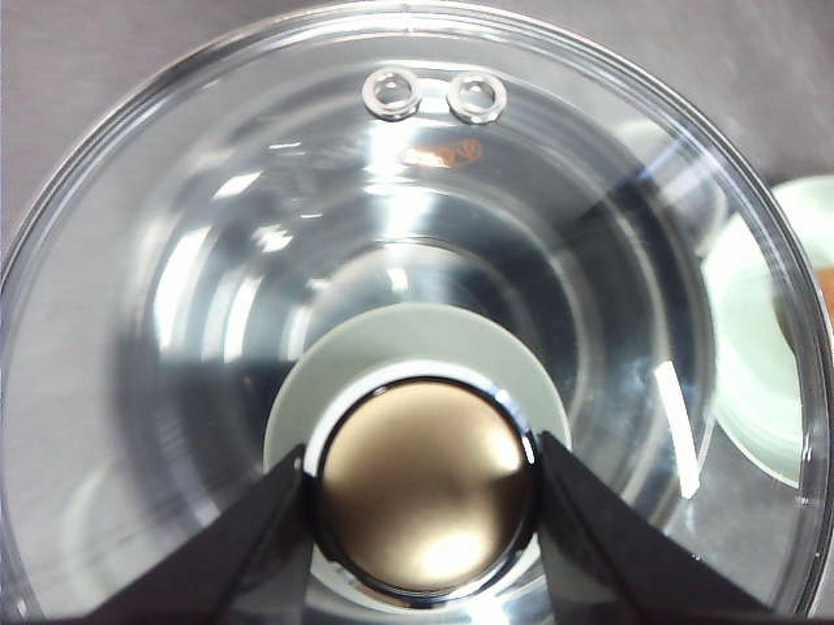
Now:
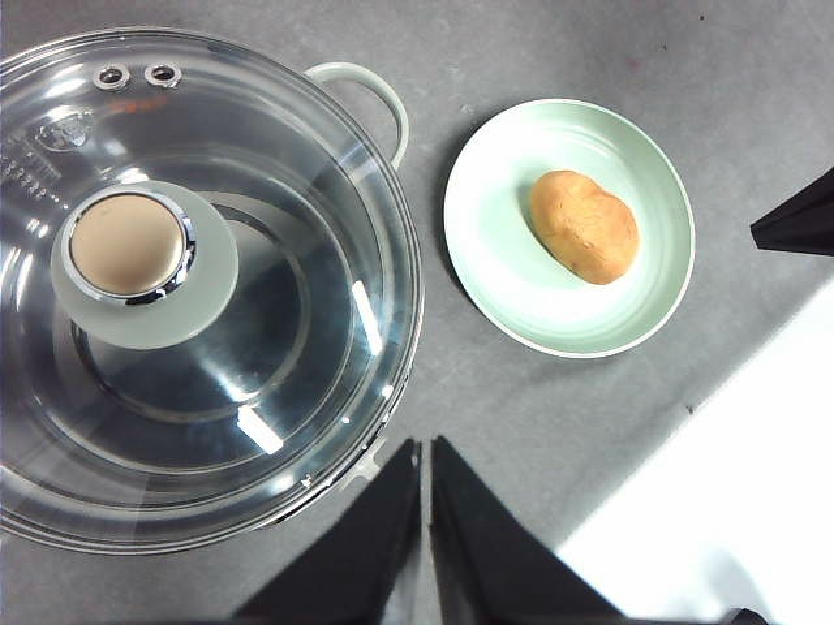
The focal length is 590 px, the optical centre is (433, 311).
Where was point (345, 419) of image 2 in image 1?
hidden
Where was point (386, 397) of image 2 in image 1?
hidden
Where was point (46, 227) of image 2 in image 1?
[278, 237]
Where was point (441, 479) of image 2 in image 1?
on the gripper
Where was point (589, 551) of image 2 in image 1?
out of view
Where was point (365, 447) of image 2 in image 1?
hidden
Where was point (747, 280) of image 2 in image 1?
out of view
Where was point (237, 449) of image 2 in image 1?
hidden
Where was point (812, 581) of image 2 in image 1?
out of view
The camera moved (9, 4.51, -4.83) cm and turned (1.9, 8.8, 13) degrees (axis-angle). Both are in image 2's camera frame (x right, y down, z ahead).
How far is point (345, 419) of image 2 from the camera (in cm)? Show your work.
Same point in image 1: hidden, so can't triangulate
Depth ≈ 29.4 cm
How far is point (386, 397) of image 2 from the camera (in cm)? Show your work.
Same point in image 1: hidden, so can't triangulate
Depth ≈ 29.2 cm
